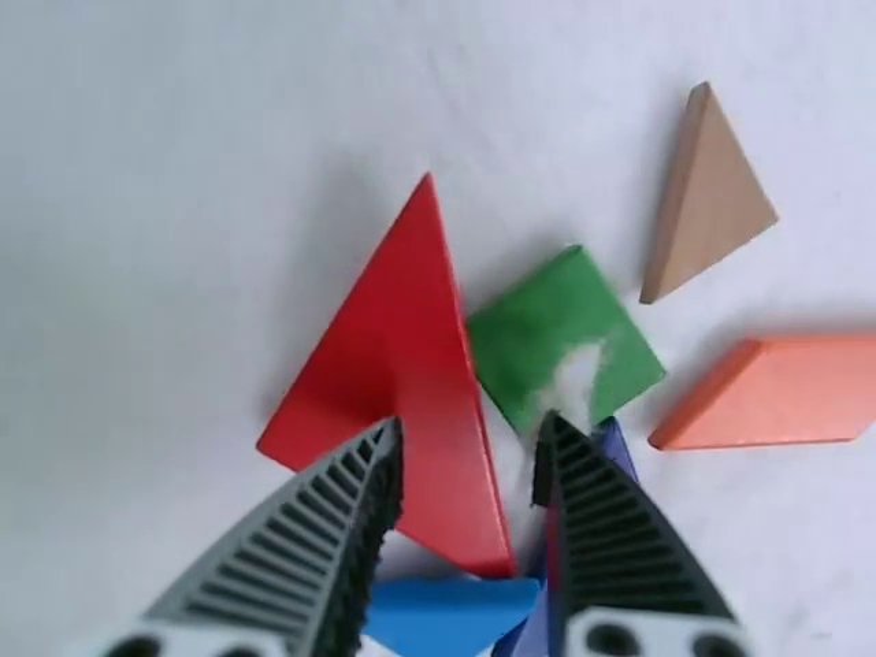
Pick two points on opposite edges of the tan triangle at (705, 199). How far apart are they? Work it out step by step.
True size: about 2.6 cm
Edge pixels: (663, 190), (778, 217)
Size in pixels = sqrt((778 - 663)^2 + (217 - 190)^2) = 118 px
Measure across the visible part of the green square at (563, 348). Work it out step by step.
True size: about 3.5 cm
Edge pixels: (489, 398), (623, 308)
Size in pixels = sqrt((623 - 489)^2 + (398 - 308)^2) = 161 px
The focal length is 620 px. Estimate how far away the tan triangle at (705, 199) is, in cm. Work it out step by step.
Depth = focal length * true size / size in pixels = 620 * 2.6 / 118 = 13.7 cm
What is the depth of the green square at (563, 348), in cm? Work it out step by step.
Depth = focal length * true size / size in pixels = 620 * 3.5 / 161 = 13.5 cm
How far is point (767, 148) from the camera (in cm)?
14.2
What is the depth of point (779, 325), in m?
0.148
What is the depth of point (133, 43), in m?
0.126
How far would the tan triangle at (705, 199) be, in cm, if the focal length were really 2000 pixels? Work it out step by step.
Depth = focal length * true size / size in pixels = 2000 * 2.6 / 118 = 44.1 cm
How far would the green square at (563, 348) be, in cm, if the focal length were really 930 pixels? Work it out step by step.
Depth = focal length * true size / size in pixels = 930 * 3.5 / 161 = 20.2 cm
